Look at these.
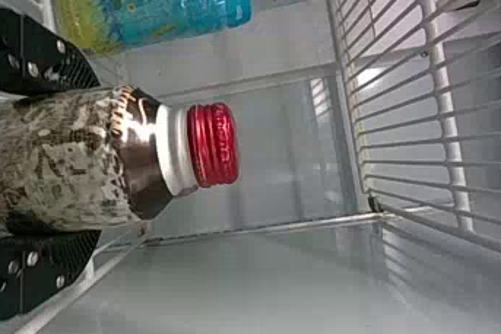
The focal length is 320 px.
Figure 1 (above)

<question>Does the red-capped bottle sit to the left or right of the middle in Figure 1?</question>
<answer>Left</answer>
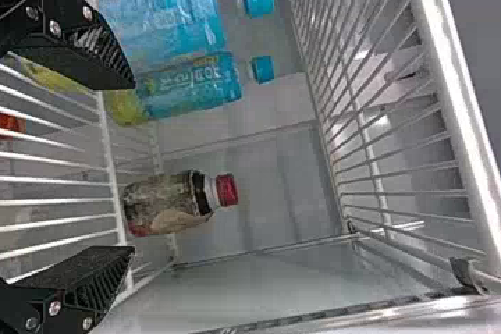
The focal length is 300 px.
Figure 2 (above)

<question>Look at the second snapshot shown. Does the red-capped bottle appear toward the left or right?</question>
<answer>Left</answer>
